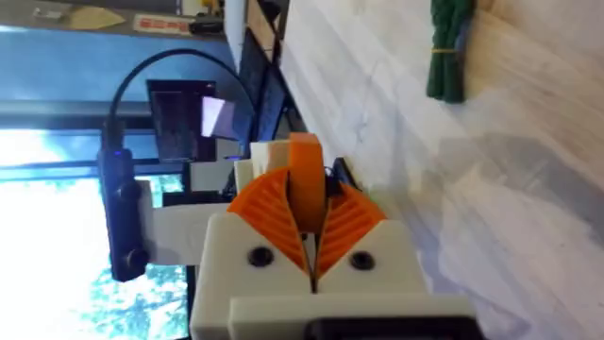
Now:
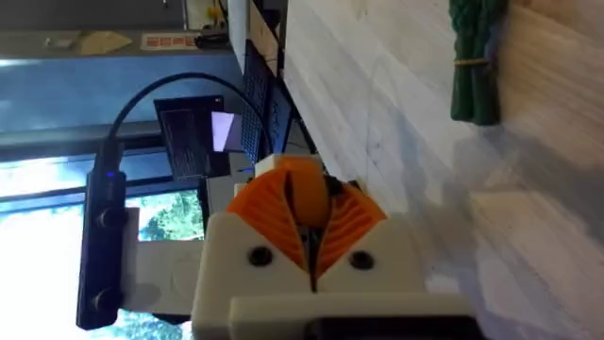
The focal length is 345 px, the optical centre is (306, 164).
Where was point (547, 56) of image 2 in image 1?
[499, 49]
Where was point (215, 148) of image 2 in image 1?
[203, 133]
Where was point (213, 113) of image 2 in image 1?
[204, 98]
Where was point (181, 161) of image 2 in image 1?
[169, 143]
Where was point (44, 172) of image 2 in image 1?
[28, 144]
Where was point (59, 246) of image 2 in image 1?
[34, 221]
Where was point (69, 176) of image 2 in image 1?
[51, 150]
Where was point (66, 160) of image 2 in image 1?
[50, 133]
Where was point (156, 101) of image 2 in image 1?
[148, 81]
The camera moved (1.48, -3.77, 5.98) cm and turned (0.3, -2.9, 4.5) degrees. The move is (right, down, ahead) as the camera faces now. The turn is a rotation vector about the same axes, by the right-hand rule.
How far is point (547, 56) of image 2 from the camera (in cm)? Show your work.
In image 1: (499, 49)
Lens distortion: small
With the camera's turn undone = (499, 49) rotated by (-0.3, 2.9, -4.5) degrees = (512, 32)
Shift in x = 512 − 547 = -35 px
Pixels from centre = 512 − 306 = 206 px
Depth = (focal length × move right − pixels from centre × move ahead) ÷ shift = (345 × 1.48 − 206 × 5.98) ÷ (-35) = (510.6 − 1231.88) ÷ (-35) = -721.28 ÷ (-35) = 20.6 cm
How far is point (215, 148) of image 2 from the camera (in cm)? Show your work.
In image 1: (203, 133)
Lens distortion: small
With the camera's turn undone = (203, 133) rotated by (-0.3, 2.9, -4.5) degrees = (220, 143)
Shift in x = 220 − 215 = 5 px, too small to triangulate
Depth by eye ≈ 202.1 cm
